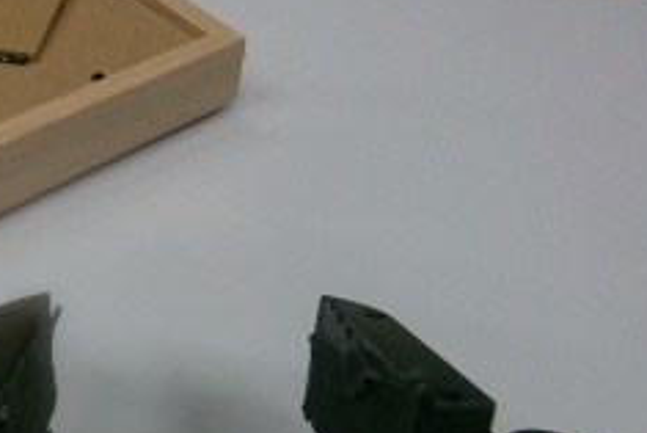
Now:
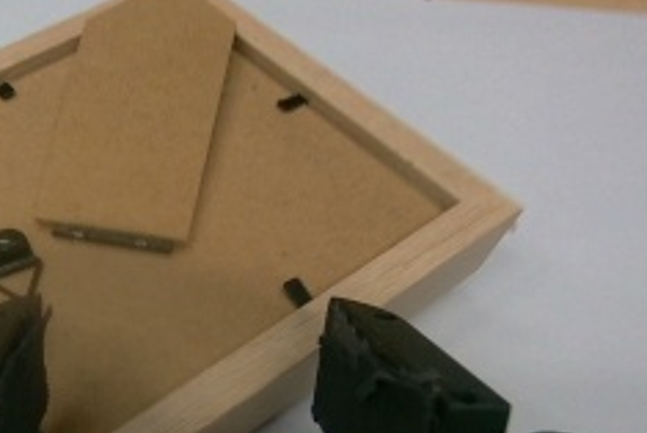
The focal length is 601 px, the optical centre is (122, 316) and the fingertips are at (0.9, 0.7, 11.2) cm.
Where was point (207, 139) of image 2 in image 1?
[57, 5]
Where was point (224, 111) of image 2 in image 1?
out of view
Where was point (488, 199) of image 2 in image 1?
[225, 33]
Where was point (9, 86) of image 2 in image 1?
out of view
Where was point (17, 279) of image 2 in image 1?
out of view
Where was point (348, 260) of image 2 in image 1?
[132, 62]
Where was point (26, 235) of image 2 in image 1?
out of view
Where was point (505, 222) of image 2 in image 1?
[235, 44]
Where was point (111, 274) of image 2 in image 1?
out of view
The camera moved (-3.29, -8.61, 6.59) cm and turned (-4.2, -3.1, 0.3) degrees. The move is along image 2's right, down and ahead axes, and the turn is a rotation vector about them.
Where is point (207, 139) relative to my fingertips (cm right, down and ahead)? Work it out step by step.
Match in image 1: (57, 5)
Lens distortion: small
With the camera's turn undone = (57, 5) rotated by (4.2, 3.1, -0.3) degrees = (86, -51)
Disparity in y = -51 − 139 = -190 px
Pixels from centre = -51 − 316 = -367 px
Depth = (focal length × move down − pixels from centre × move ahead) / disparity = (601 × (-8.61) − (-367) × 6.59) / (-190) = (-5174.61 − (-2418.53)) / (-190) = -2756.08 / (-190) = 14.5 cm
Right of the camera = (x − centre x) × depth / focal length = (207 − 122) × 14.5 / 601 = 2.1 cm
Down from the camera = (y − centre y) × depth / focal length = (139 − 316) × 14.5 / 601 = -4.3 cm
From the fingertips = (right, down, depth) − fingertips = (2.1, -4.3, 14.5) − (0.9, 0.7, 11.2) = (1.2, -5.0, 3.3) cm
Between the fingers? no
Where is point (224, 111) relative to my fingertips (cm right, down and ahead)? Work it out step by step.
Match in image 1: out of view, so can't triangulate
Depth by eye ≈ 15.2 cm
Right of the camera = (x − centre x) × depth / focal length = (224 − 122) × 15.2 / 601 = 2.6 cm
Down from the camera = (y − centre y) × depth / focal length = (111 − 316) × 15.2 / 601 = -5.2 cm
From the fingertips = (right, down, depth) − fingertips = (2.6, -5.2, 15.2) − (0.9, 0.7, 11.2) = (1.7, -5.9, 4.0) cm
Between the fingers? no
